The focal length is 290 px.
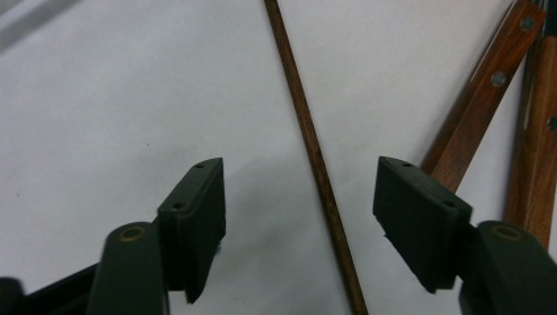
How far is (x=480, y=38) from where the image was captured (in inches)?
5.05

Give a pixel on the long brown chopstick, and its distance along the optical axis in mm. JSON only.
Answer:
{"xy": [314, 158], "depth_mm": 124}

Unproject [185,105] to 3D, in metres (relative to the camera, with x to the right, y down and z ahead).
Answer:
(-0.039, -0.022, 0.122)

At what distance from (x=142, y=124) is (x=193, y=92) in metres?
0.026

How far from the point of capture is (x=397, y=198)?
86 mm

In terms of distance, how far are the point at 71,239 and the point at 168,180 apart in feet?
0.158

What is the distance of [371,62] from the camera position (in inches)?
4.95

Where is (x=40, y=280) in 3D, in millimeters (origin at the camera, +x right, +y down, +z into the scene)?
(-100, 52, 119)

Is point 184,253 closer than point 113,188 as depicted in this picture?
Yes

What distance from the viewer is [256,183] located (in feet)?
0.406

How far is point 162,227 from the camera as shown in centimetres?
6.5

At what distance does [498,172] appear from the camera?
0.129 m

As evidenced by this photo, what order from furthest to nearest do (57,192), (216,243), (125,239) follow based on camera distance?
(57,192) → (216,243) → (125,239)

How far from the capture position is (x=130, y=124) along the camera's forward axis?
12.1cm

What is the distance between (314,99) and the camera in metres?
0.125

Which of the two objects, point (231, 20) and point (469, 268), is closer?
point (469, 268)

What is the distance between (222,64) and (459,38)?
0.351 feet

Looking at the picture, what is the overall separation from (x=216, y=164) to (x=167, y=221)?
27 mm
